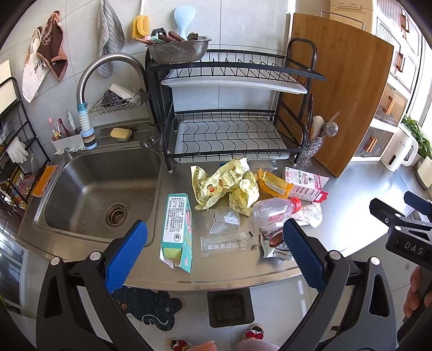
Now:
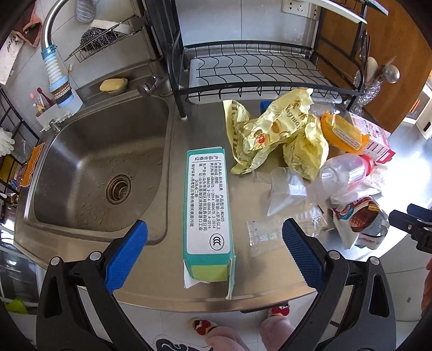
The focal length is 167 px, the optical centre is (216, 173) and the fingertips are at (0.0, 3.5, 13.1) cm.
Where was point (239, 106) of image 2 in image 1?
[200, 170]
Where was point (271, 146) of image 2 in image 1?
[220, 193]
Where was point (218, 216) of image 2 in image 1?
[179, 226]
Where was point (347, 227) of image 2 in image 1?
[267, 244]
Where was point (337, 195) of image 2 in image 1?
[263, 225]
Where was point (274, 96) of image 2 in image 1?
[229, 158]
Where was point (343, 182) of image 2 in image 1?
[263, 216]
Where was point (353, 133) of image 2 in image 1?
[280, 183]
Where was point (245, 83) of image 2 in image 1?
[208, 152]
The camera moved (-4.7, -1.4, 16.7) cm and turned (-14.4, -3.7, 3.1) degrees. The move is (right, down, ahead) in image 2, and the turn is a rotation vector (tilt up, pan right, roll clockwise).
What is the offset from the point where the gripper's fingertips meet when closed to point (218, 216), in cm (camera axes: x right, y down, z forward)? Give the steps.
Match in image 1: (179, 226)
Lens distortion: too large to triangulate
Depth by eye ≈ 14.3 cm
Right of the camera = (x - centre x) * depth / focal length = (218 - 216) * 14.3 / 167 = 0.2 cm
Down from the camera = (y - centre y) * depth / focal length = (216 - 173) * 14.3 / 167 = 3.7 cm
From the fingertips = (right, down, depth) - fingertips = (0.2, 3.7, 14.3) - (0.0, 3.5, 13.1) = (0.2, 0.2, 1.2) cm
Between the fingers? maybe
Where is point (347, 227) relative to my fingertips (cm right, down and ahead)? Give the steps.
Match in image 1: (267, 244)
Lens distortion: too large to triangulate
Depth by eye ≈ 17.0 cm
Right of the camera ≈ 18.3 cm
Down from the camera ≈ 7.4 cm
From the fingertips = (right, down, depth) - fingertips = (18.3, 7.4, 17.0) - (0.0, 3.5, 13.1) = (18.3, 3.9, 3.9) cm
Between the fingers? no
